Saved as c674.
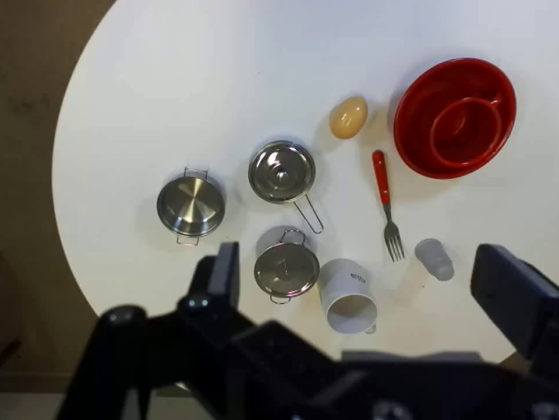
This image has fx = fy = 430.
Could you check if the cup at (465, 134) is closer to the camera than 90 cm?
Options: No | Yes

Yes

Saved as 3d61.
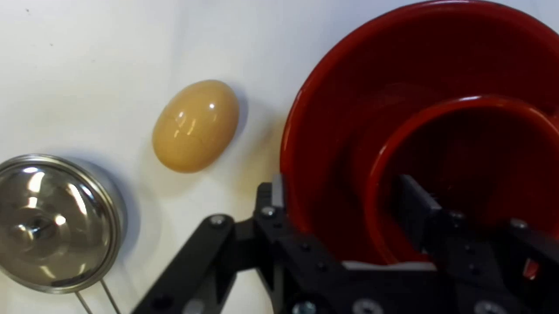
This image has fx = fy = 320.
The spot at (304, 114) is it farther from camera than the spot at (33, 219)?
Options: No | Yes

No

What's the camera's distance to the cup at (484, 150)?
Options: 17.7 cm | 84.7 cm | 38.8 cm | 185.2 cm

17.7 cm

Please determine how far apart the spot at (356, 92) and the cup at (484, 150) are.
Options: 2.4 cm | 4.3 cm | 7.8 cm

7.8 cm

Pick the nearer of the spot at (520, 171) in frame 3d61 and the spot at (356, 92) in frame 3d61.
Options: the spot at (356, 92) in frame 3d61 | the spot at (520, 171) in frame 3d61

the spot at (520, 171) in frame 3d61

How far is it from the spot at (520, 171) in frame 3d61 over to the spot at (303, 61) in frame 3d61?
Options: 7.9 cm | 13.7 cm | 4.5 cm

13.7 cm

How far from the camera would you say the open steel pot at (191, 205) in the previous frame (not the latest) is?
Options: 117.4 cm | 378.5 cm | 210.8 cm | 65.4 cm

65.4 cm

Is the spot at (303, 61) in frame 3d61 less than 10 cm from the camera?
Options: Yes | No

No

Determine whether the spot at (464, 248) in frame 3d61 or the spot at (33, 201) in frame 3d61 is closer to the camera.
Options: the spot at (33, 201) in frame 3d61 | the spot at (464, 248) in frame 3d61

the spot at (464, 248) in frame 3d61

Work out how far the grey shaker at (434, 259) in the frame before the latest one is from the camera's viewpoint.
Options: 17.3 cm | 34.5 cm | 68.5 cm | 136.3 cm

68.5 cm

